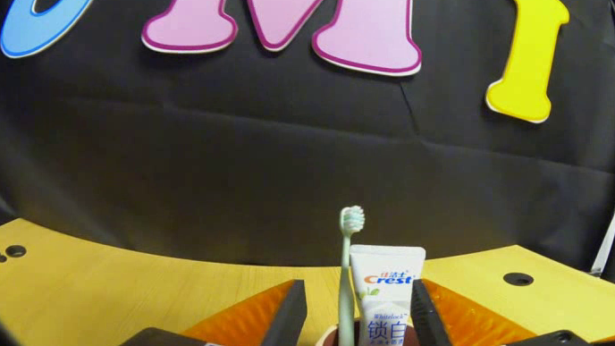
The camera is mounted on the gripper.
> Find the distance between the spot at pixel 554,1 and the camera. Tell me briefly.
Its depth is about 32.6 cm.
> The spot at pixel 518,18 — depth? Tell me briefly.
It's roughly 34.0 cm from the lens.
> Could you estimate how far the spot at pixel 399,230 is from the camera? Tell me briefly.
It's about 43.5 cm away.
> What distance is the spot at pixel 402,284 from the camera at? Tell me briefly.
Around 15.0 cm.
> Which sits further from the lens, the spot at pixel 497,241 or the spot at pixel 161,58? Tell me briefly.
The spot at pixel 497,241 is more distant.
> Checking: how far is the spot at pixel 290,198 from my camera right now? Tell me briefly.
40.0 cm, roughly.
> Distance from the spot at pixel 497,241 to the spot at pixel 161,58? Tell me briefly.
I'd say 67.5 cm.
